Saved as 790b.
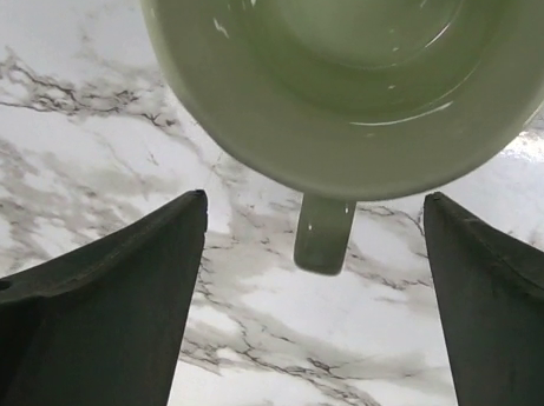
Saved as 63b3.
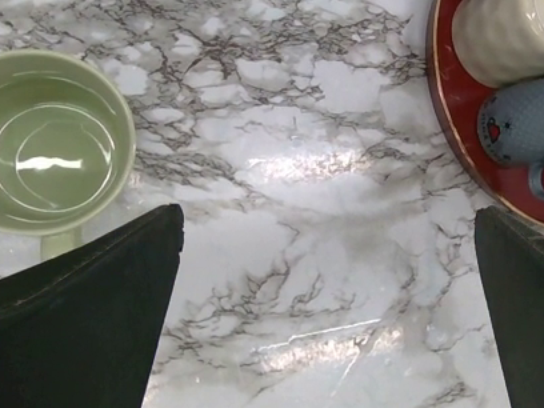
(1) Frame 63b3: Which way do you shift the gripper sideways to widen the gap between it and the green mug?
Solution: right
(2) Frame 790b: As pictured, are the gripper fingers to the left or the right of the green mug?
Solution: left
